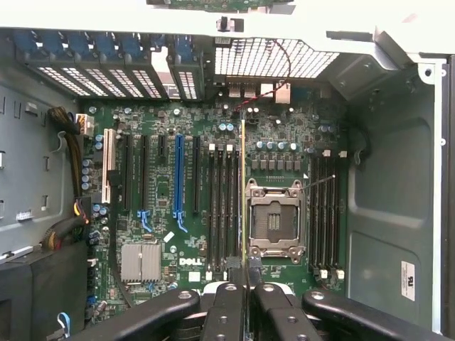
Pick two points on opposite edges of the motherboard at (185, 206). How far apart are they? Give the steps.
Physical size: about 30.6 cm
Edge pixels: (92, 211), (345, 199)
Size in the image = sqrt((345 - 92)^2 + (211 - 199)^2) = 253 px
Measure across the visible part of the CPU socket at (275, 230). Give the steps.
Physical size: about 8.3 cm
Edge pixels: (275, 187), (275, 256)
Size in the image = 256 - 187 = 69 px
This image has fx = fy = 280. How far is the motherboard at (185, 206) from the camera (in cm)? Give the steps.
Depth = focal length * physical size / size in the image = 280 * 30.6 / 253 = 33.9 cm
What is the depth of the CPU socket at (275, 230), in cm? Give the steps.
Depth = focal length * physical size / size in the image = 280 * 8.3 / 69 = 33.7 cm
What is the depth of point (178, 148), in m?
0.328
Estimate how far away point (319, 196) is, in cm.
34.4
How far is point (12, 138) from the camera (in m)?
0.226
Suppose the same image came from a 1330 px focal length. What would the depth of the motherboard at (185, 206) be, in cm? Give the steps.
Depth = focal length * physical size / size in the image = 1330 * 30.6 / 253 = 160.9 cm
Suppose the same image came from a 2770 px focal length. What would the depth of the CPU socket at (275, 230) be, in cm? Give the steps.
Depth = focal length * physical size / size in the image = 2770 * 8.3 / 69 = 333.2 cm
